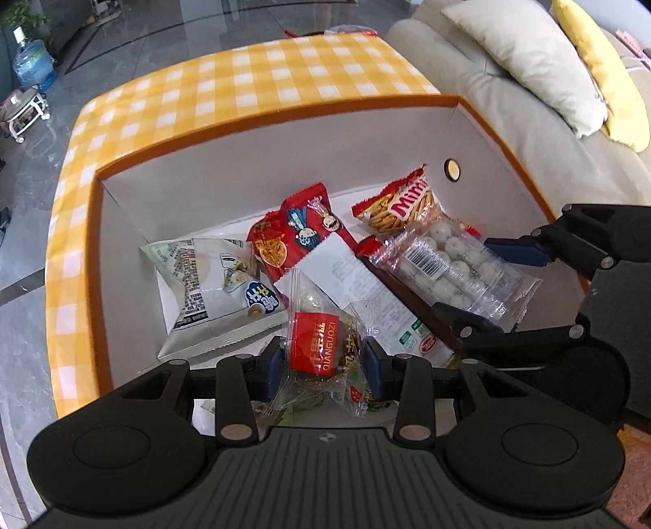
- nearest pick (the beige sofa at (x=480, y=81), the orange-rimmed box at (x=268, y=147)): orange-rimmed box
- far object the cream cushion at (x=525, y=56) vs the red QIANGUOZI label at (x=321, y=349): cream cushion
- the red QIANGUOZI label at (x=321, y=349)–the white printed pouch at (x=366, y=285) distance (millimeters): 107
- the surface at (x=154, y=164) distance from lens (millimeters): 170
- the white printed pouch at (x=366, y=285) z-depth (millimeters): 222
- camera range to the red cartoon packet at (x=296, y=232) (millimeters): 235
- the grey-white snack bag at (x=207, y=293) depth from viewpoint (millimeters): 184
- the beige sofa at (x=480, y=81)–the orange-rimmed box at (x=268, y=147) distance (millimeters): 544
